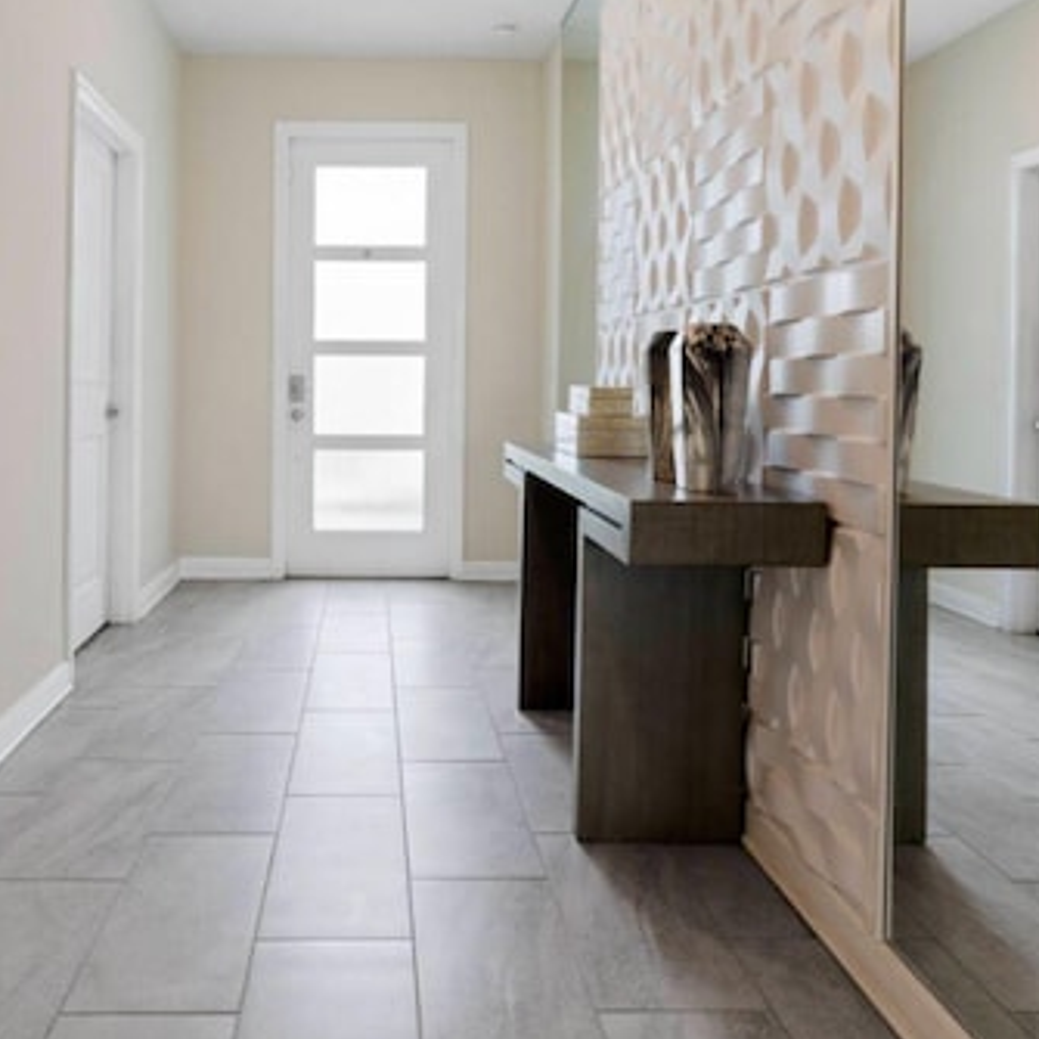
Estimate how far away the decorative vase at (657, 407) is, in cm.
245.9
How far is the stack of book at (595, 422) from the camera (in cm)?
295.9
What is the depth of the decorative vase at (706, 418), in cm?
217.0
